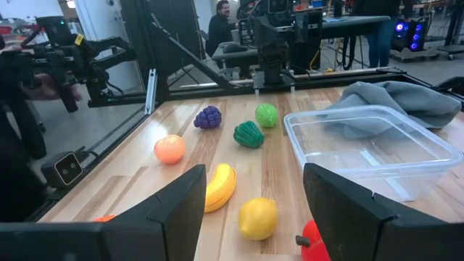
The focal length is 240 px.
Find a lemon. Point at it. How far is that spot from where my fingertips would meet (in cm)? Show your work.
Where the fingertips would meet: pixel (256, 172), depth ≈ 10.9 cm
Lemon: pixel (258, 216), depth ≈ 24.8 cm
Forward = object depth - fingertip depth = 24.8 - 10.9 = 13.9 cm
Right of the fingertips ≈ 1.6 cm
Down from the fingertips ≈ 7.0 cm
Distance = √(forward² + right² + down²) = √(13.9² + 1.6² + 7.0²) = 15.6 cm
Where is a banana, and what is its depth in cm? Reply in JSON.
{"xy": [221, 185], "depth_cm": 31.2}
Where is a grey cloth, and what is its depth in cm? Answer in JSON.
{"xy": [431, 108], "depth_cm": 41.0}
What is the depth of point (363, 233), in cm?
6.4
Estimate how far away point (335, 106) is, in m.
0.47
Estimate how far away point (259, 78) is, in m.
0.76
